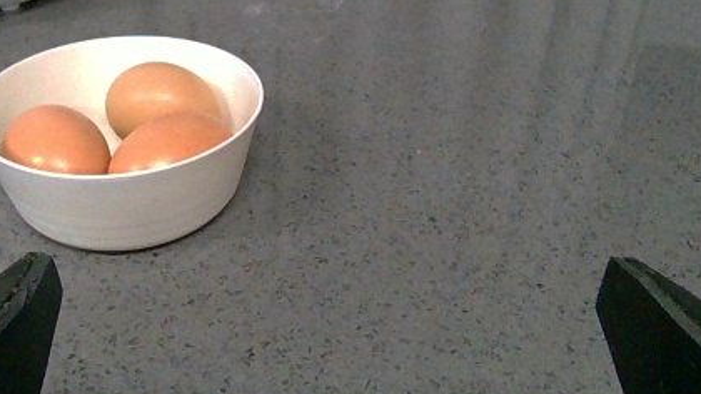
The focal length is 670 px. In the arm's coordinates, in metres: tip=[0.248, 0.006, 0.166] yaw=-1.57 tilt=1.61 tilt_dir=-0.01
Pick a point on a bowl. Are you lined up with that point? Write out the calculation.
Bowl: at (115, 211)
Going straight down, the gripper lands: below the picture
Error right in the picture ≈ -0.062 m
Error up in the picture ≈ 0.117 m
Picture right, in the arm's axes = (cos(yaw), sin(yaw)) = (cos(-1.57), sin(-1.57)) = (0.001, -1.000)
Picture up, in the arm's axes = (-sin(yaw), cos(yaw)) = (1.000, 0.001)
Move = error right × picture right + error up × picture up = -0.062 × (0.001, -1.000) + 0.117 × (1.000, 0.001) = (0.117, 0.062) m
Target = tip + move = (0.248, 0.006) + (0.117, 0.062) = (0.365, 0.068) m
Distance to move = √(0.117² + 0.062²) = 0.132 m
Lined up (within 0.02 m)? 0.132 ≥ 0.02, so no
